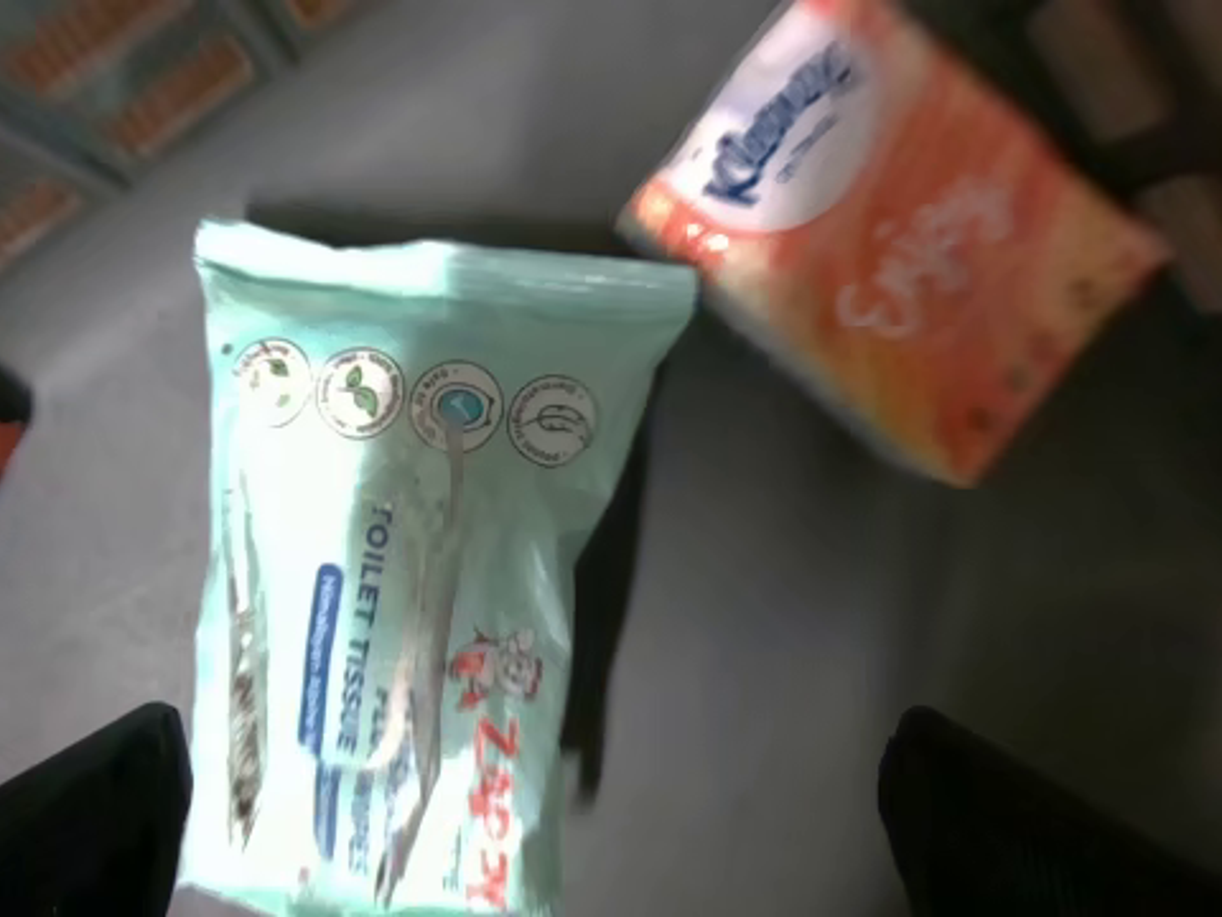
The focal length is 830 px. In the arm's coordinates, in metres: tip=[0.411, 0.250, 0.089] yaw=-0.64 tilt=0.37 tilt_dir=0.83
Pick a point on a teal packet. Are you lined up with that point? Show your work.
Teal packet: pixel (431, 368)
Going straight down, the gripper lands at: (515, 649)
Gap right in the picture ≈ -0.013 m
Gap up in the picture ≈ 0.045 m
Picture right, in the arm's axes = (cos(yaw), sin(yaw)) = (cos(-0.64), sin(-0.64)) = (0.802, -0.597)
Picture up, in the arm's axes = (-sin(yaw), cos(yaw)) = (0.597, 0.802)
Move = gap right × picture right + gap up × picture up = -0.013 × (0.802, -0.597) + 0.045 × (0.597, 0.802) = (0.016, 0.044) m
Target = tip + move = (0.411, 0.250) + (0.016, 0.044) = (0.427, 0.294) m
Length of the move = √(0.016² + 0.044²) = 0.047 m
Lined up (within 0.02 m)? 0.047 ≥ 0.02, so no
